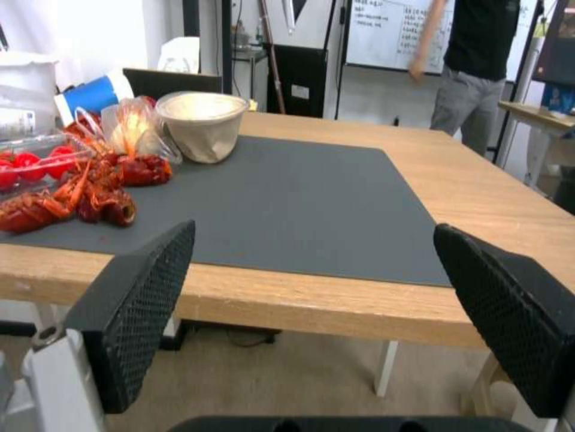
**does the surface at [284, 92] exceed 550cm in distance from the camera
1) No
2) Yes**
1

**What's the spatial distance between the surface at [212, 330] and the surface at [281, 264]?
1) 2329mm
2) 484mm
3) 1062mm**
3

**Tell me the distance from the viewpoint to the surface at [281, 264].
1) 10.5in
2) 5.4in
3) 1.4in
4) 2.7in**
1

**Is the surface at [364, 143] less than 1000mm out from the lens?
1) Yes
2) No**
1

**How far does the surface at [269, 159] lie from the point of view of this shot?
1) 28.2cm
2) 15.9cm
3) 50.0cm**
3

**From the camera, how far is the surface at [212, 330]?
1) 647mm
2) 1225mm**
2

